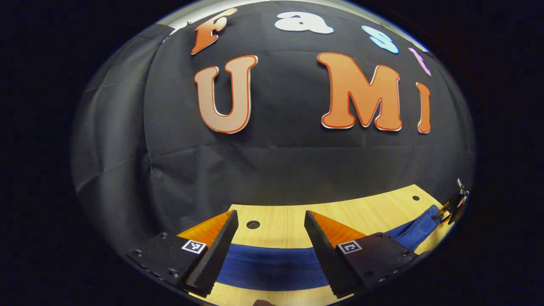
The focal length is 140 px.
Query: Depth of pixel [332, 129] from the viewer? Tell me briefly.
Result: The depth of pixel [332, 129] is 433 mm.
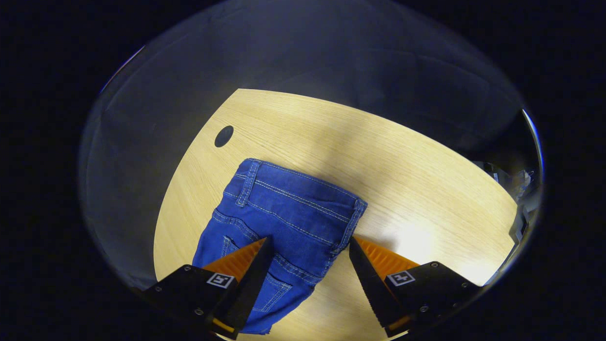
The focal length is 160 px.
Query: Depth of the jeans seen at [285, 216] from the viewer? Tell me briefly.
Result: The depth of the jeans seen at [285, 216] is 151 mm.
